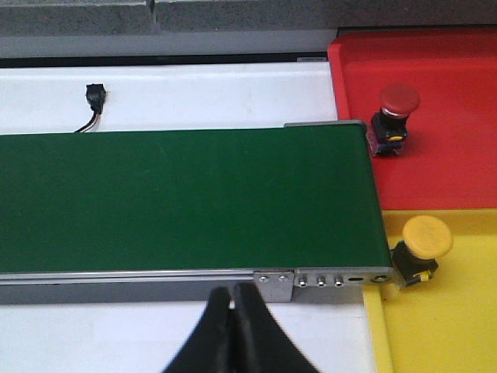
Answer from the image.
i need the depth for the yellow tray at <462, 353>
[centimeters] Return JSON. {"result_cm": 36.5}
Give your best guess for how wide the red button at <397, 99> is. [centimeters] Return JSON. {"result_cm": 3.6}
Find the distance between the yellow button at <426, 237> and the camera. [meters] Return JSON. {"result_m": 0.343}
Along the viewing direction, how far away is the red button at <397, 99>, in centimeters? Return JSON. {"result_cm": 42.2}
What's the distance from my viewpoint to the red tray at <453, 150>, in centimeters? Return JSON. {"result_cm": 48.1}
